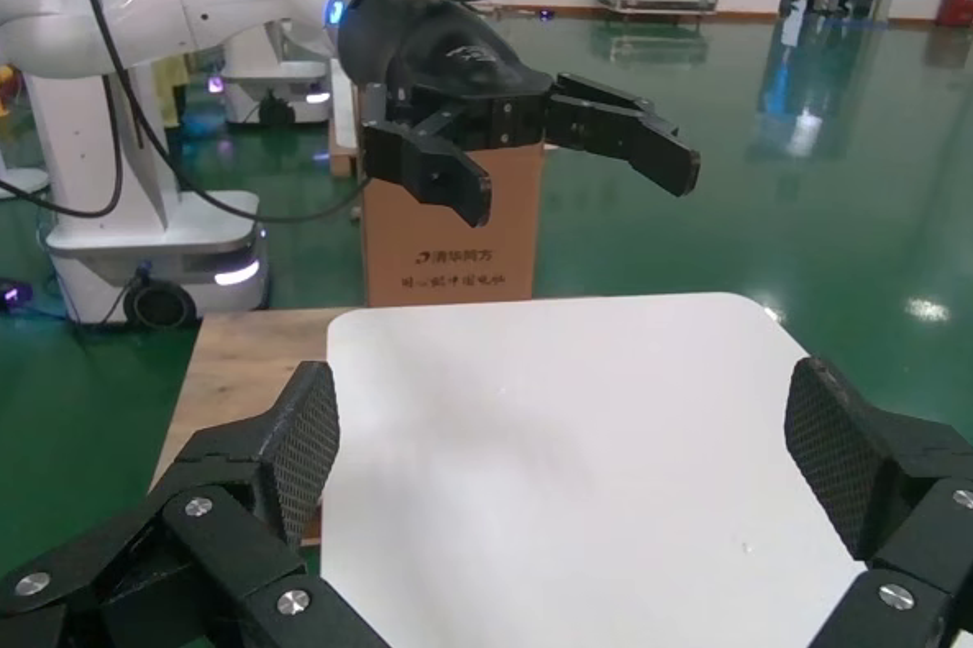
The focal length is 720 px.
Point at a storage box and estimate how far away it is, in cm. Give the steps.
Pixel: (438, 260)
Edges: (363, 230), (536, 222)
Apparent size = √((536 − 363)² + (230 − 222)²) = 173 px
Physical size ≈ 44.8 cm
Depth = focal length × physical size / apparent size = 720 × 44.8 / 173 = 186.5 cm
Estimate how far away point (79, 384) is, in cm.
230.1
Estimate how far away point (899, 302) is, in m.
2.831
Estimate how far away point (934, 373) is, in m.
2.440
